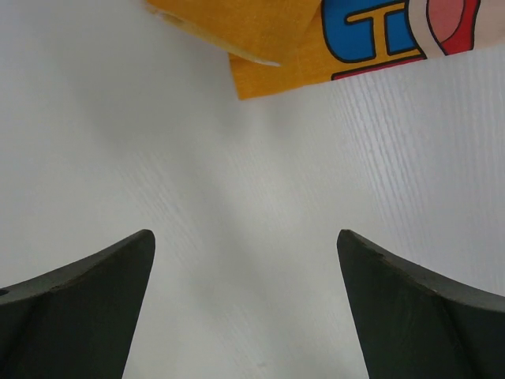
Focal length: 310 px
To be level with the cloth seen at [285, 45], the gripper must still advance 9.8 centimetres.
